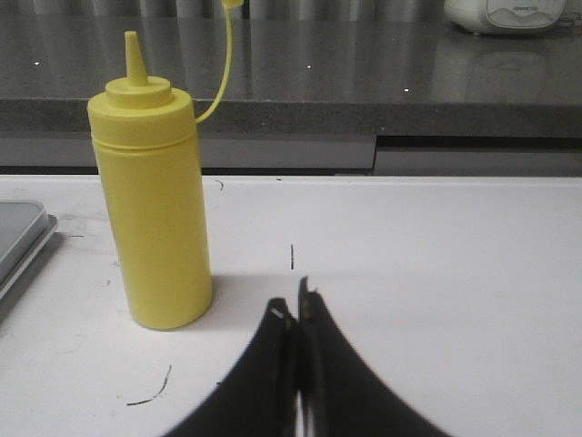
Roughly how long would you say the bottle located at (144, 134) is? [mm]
about 194 mm

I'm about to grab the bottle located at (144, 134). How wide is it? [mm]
about 56 mm

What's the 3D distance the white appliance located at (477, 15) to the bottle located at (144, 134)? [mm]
about 800 mm

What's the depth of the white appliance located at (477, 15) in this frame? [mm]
about 837 mm

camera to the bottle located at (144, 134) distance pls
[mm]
about 240 mm

